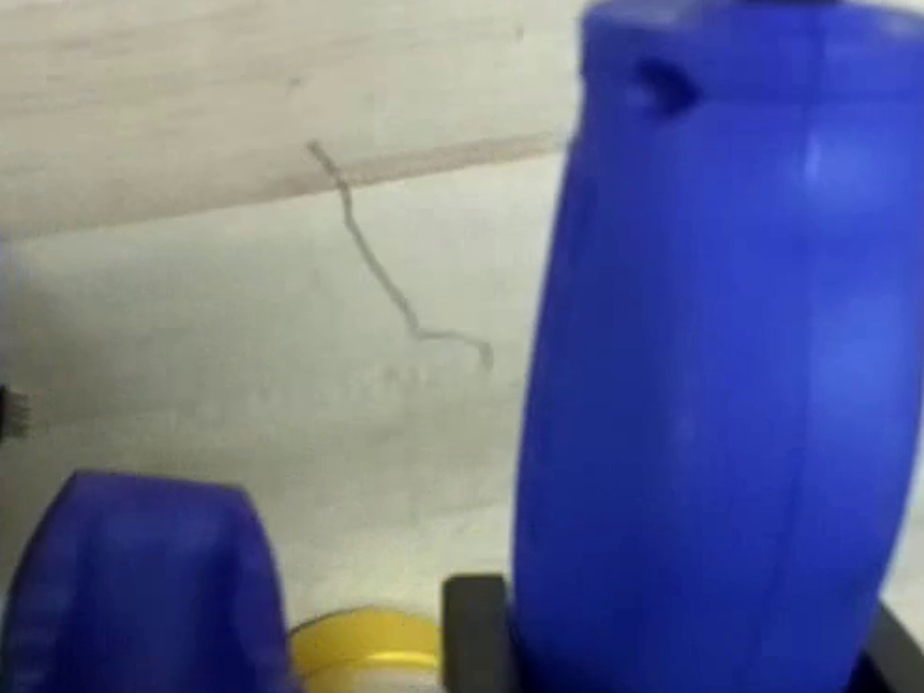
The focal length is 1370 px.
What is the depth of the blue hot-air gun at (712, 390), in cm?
12.7
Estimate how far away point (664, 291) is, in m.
0.118
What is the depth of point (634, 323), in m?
0.121
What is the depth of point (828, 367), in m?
0.118
